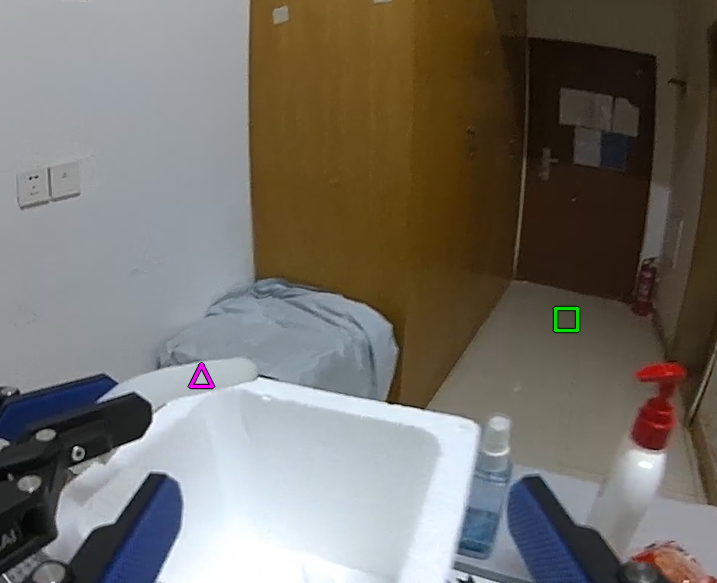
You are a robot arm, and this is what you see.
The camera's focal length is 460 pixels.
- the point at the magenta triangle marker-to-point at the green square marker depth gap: 107.4 inches
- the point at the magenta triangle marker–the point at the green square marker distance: 122.7 inches
